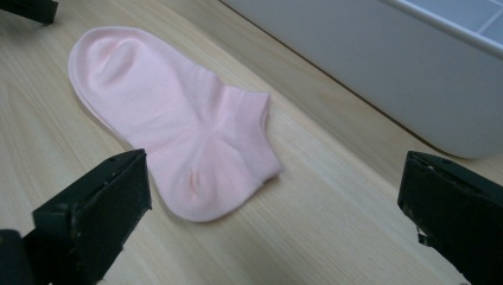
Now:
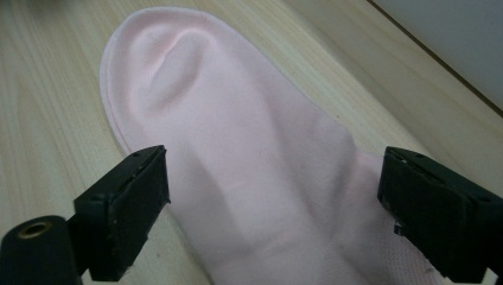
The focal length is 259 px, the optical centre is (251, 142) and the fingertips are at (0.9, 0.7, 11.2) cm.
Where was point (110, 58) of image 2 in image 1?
[74, 61]
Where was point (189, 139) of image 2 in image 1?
[129, 97]
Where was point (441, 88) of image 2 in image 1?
[281, 55]
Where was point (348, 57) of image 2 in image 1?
[227, 45]
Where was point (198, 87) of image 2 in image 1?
[133, 69]
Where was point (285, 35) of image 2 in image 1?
[189, 37]
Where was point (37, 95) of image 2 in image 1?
[22, 89]
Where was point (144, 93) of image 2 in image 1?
[98, 76]
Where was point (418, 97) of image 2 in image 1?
[267, 61]
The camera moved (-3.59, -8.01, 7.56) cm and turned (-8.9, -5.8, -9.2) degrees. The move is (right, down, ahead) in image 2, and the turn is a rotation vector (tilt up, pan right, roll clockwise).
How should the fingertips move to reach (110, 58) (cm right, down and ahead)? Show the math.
Match in image 1: (74, 61)
Lens distortion: small
With the camera's turn undone = (74, 61) rotated by (8.9, 5.8, 9.2) degrees = (118, -5)
Shift in y = -5 − 58 = -63 px
Pixels from centre = -5 − 142 = -147 px
Depth = (focal length × move down − pixels from centre × move ahead) ÷ shift = (259 × (-8.01) − (-147) × 7.56) ÷ (-63) = (-2074.59 − (-1111.32)) ÷ (-63) = -963.27 ÷ (-63) = 15.3 cm
Right of the camera = (x − centre x) × depth ÷ focal length = (110 − 251) × 15.3 ÷ 259 = -8.3 cm
Down from the camera = (y − centre y) × depth ÷ focal length = (58 − 142) × 15.3 ÷ 259 = -5.0 cm
From the fingertips = (right, down, depth) − fingertips = (-8.3, -5.0, 15.3) − (0.9, 0.7, 11.2) = (-9.2, -5.7, 4.1) cm
Is that point where the fingertips would close? no
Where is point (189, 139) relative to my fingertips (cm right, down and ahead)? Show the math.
Match in image 1: (129, 97)
Lens distortion: small
With the camera's turn undone = (129, 97) rotated by (8.9, 5.8, 9.2) degrees = (167, 40)
Shift in y = 40 − 139 = -99 px
Pixels from centre = 40 − 142 = -102 px
Depth = (focal length × move down − pixels from centre × move ahead) ÷ shift = (259 × (-8.01) − (-102) × 7.56) ÷ (-99) = (-2074.59 − (-771.12)) ÷ (-99) = -1303.47 ÷ (-99) = 13.2 cm
Right of the camera = (x − centre x) × depth ÷ focal length = (189 − 251) × 13.2 ÷ 259 = -3.2 cm
Down from the camera = (y − centre y) × depth ÷ focal length = (139 − 142) × 13.2 ÷ 259 = -0.2 cm
From the fingertips = (right, down, depth) − fingertips = (-3.2, -0.2, 13.2) − (0.9, 0.7, 11.2) = (-4.1, -0.9, 2.0) cm
Is that point where the fingertips would close? no
